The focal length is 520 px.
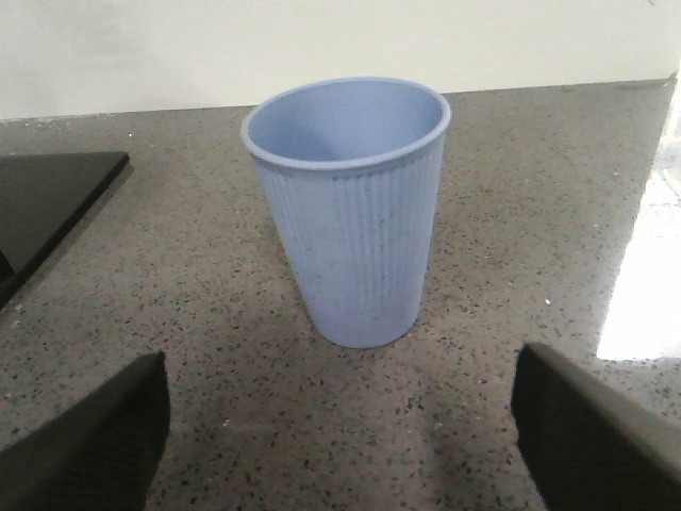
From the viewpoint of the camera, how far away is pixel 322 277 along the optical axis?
213 mm

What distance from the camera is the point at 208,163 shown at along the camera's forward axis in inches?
16.51

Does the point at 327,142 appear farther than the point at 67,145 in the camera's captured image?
No

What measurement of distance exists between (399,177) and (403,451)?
107mm

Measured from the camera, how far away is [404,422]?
215 mm

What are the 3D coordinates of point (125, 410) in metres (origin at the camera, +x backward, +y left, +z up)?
(-0.092, 0.038, -0.029)

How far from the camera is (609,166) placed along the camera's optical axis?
35.6 centimetres

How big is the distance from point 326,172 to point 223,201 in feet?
0.696

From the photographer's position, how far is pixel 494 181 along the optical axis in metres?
0.355

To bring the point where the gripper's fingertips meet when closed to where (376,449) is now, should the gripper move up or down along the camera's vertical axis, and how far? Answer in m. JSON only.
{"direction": "down", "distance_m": 0.049}

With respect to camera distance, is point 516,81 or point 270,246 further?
point 516,81

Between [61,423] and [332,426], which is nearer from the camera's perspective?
[61,423]

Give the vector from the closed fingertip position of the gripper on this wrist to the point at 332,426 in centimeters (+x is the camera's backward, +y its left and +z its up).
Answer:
(-9.9, 0.6, -4.3)

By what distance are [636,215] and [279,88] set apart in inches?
12.72

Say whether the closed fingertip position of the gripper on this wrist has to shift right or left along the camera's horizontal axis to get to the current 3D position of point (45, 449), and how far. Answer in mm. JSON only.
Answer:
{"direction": "left", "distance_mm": 44}

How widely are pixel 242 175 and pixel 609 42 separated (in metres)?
0.320

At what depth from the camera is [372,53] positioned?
0.461 m

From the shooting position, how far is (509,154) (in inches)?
15.02

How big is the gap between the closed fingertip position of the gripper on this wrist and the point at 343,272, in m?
0.093

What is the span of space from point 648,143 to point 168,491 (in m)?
0.372

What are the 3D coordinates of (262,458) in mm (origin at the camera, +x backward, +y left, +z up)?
(-208, 33, -85)

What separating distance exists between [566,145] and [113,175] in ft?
1.132

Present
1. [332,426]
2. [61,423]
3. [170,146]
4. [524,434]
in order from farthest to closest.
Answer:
[170,146]
[332,426]
[524,434]
[61,423]

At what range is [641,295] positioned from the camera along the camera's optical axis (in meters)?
0.259

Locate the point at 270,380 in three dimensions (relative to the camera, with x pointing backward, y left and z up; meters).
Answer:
(-0.238, 0.034, -0.062)

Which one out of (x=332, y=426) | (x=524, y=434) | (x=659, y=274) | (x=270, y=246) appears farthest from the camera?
(x=270, y=246)

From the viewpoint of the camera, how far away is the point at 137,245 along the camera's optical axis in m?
0.338
